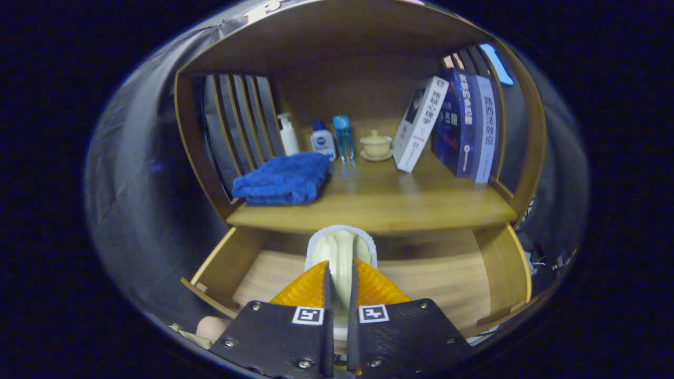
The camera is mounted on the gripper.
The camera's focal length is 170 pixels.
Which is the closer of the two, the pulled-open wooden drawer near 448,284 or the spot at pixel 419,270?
pulled-open wooden drawer near 448,284
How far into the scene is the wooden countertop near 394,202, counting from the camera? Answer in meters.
0.263
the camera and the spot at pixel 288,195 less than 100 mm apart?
no
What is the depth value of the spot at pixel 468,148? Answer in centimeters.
25.5
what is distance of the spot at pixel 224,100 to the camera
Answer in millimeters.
257
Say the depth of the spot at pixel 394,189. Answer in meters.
0.299
